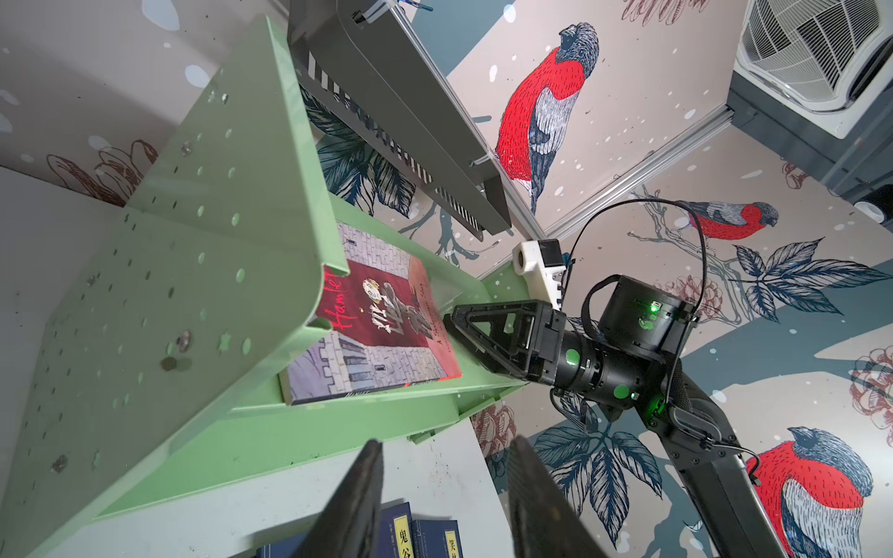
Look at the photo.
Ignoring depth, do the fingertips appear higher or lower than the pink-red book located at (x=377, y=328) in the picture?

In the picture, the fingertips appear lower than the pink-red book located at (x=377, y=328).

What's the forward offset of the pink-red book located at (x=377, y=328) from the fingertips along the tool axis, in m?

The along-axis distance from the fingertips to the pink-red book located at (x=377, y=328) works out to 0.138 meters.

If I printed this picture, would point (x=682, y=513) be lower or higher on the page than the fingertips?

In the picture, point (x=682, y=513) appears lower than the fingertips.

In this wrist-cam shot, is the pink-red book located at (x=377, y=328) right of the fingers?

No

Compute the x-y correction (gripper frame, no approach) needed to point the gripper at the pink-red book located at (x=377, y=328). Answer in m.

The sideways and vertical offset from the gripper's axis to the pink-red book located at (x=377, y=328) is 0.050 meters left and 0.058 meters down.

